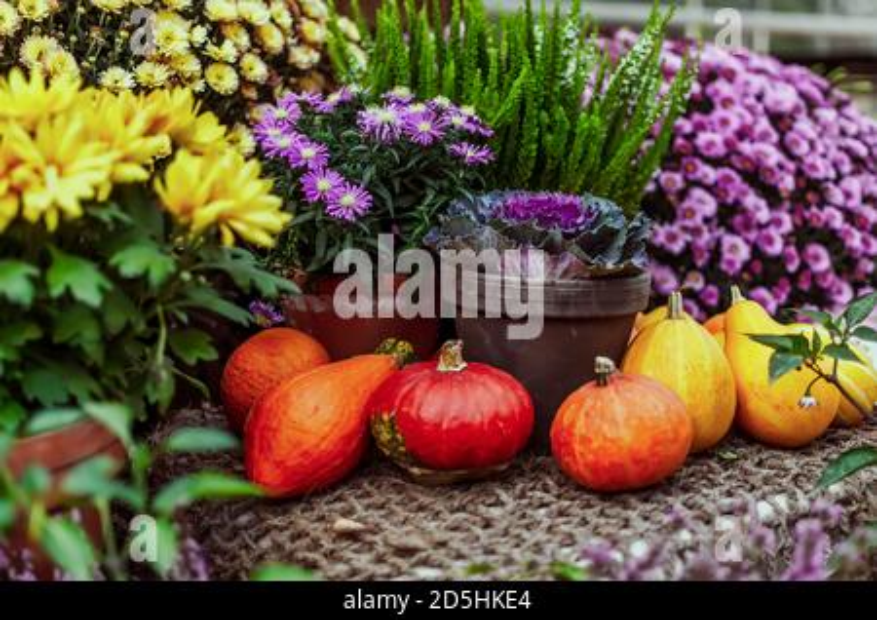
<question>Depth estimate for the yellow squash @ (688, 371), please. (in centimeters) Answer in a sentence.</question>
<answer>The camera sees the yellow squash @ (688, 371) at a depth of 144.5 centimeters.</answer>
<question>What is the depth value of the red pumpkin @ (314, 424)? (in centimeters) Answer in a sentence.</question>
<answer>Looking through the camera, the red pumpkin @ (314, 424) is about 139.1 centimeters away.</answer>
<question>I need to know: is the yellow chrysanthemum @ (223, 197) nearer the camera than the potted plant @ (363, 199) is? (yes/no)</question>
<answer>Yes</answer>
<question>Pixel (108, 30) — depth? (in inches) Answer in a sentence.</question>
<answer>The depth of pixel (108, 30) is 64.1 inches.</answer>
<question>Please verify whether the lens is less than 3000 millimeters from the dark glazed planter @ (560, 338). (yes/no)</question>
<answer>Yes</answer>
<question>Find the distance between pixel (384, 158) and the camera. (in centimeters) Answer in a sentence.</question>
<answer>Pixel (384, 158) has a depth from the camera of 154.4 centimeters.</answer>
